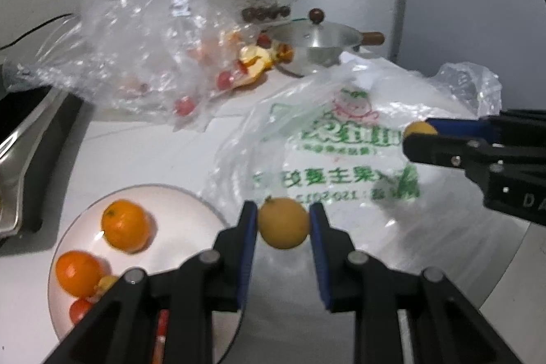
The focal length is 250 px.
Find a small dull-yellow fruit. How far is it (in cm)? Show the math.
Location: (283, 223)
Opposite edges: (283, 197), (283, 250)
Size in the image = 250 − 197 = 53 px
Actual size ≈ 2.5 cm
Depth = focal length × actual size / size in the image = 250 × 2.5 / 53 = 11.8 cm
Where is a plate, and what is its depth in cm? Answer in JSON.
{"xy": [185, 211], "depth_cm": 19.4}
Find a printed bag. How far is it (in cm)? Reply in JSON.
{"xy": [345, 149], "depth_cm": 28.0}
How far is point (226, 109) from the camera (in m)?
0.347
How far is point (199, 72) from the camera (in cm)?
31.9
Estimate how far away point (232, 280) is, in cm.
7.1
